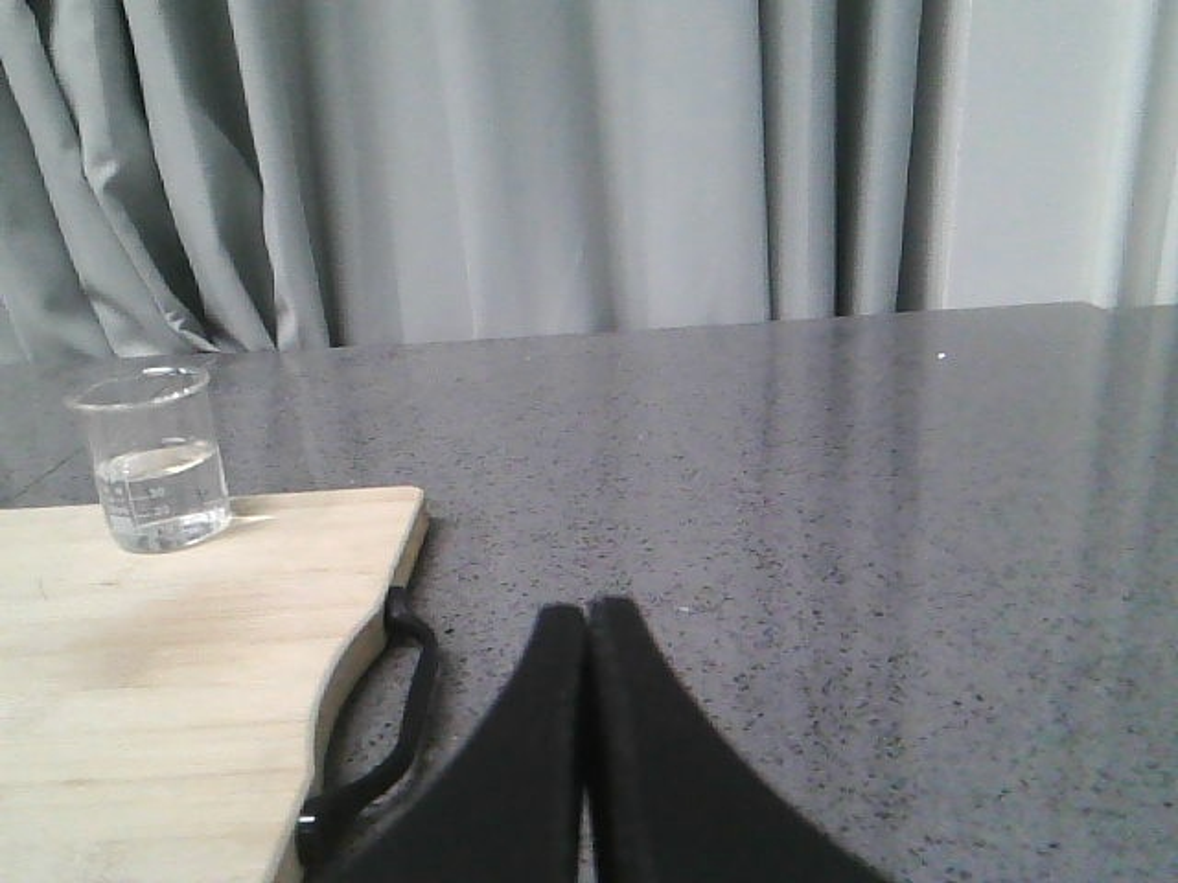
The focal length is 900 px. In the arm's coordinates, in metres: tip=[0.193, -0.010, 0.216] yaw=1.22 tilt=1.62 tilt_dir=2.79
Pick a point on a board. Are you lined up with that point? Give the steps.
Board: at (177, 681)
Spot straight below the gripper: below the picture
Offset right in the picture ≈ -0.131 m
Offset up in the picture ≈ 0.130 m
Picture right, in the arm's axes = (cos(yaw), sin(yaw)) = (cos(1.22), sin(1.22)) = (0.344, 0.939)
Picture up, in the arm's axes = (-sin(yaw), cos(yaw)) = (-0.939, 0.344)
Move = offset right × picture right + offset up × picture up = -0.131 × (0.344, 0.939) + 0.130 × (-0.939, 0.344) = (-0.167, -0.078) m
Target = tip + move = (0.193, -0.010) + (-0.167, -0.078) = (0.026, -0.088) m
Length of the move = √((-0.167)² + (-0.078)²) = 0.184 m
Lined up (within 0.02 m)? 0.184 ≥ 0.02, so no
